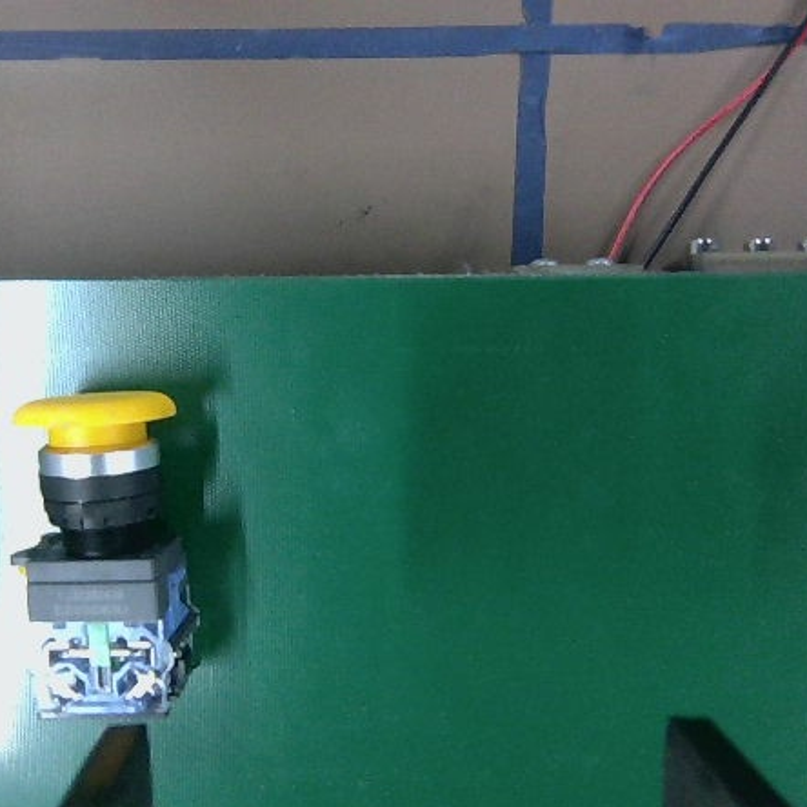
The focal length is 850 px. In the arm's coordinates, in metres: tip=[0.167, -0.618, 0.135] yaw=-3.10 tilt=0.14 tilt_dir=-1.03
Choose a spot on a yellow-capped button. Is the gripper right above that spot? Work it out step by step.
Yellow-capped button: pixel (84, 422)
Where the gripper would land: (402, 654)
Gap right in the image ~ -0.074 m
Gap up in the image ~ 0.063 m
Image right, in the arm's axes = (cos(yaw), sin(yaw)) = (cos(-3.10), sin(-3.10)) = (-0.999, -0.042)
Image up, in the arm's axes = (-sin(yaw), cos(yaw)) = (0.042, -0.999)
Move = gap right * image right + gap up * image up = -0.074 * (-0.999, -0.042) + 0.063 * (0.042, -0.999) = (0.077, -0.060) m
New position = tip + move = (0.167, -0.618) + (0.077, -0.060) = (0.244, -0.678) m
Distance to move = sqrt(0.077**2 + (-0.060)**2) = 0.098 m
Lined up (within 0.02 m)? 0.098 >= 0.02, so no
